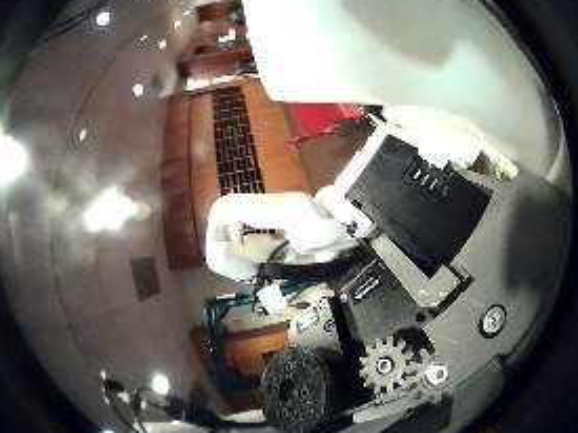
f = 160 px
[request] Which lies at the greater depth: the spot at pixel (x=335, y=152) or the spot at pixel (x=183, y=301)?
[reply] the spot at pixel (x=183, y=301)
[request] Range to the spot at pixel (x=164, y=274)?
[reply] 2.33 m
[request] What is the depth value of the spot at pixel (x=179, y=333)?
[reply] 2.18 m
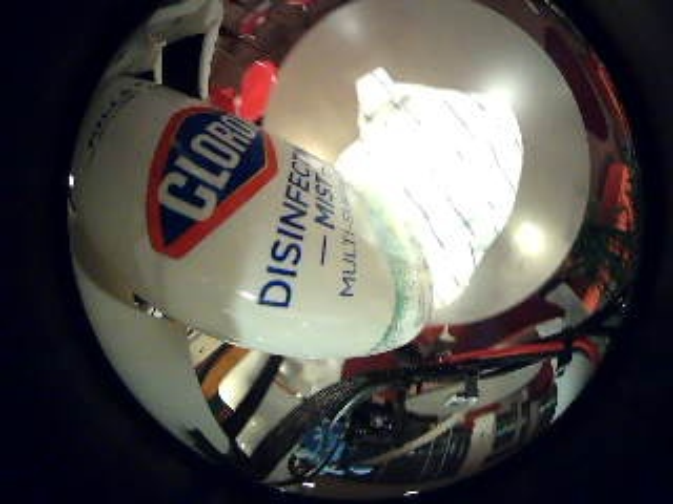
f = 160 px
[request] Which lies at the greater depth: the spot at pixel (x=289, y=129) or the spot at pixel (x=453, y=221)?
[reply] the spot at pixel (x=289, y=129)
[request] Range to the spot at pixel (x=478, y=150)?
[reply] 0.22 m
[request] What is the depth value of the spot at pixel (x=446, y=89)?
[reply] 0.22 m
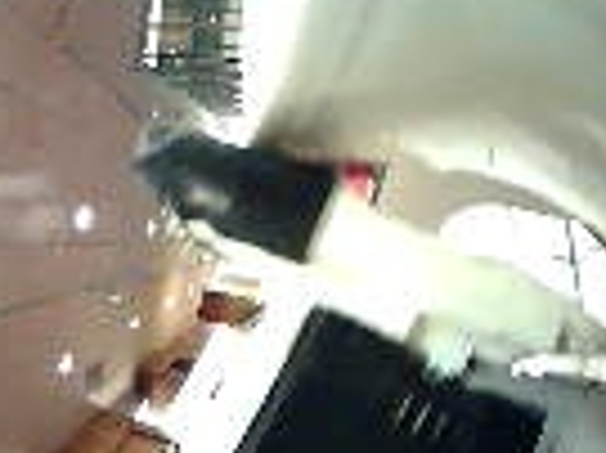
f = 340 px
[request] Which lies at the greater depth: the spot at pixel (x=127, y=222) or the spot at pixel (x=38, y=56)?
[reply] the spot at pixel (x=127, y=222)
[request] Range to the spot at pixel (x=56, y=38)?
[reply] 2.26 m
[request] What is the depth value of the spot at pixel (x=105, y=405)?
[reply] 4.00 m
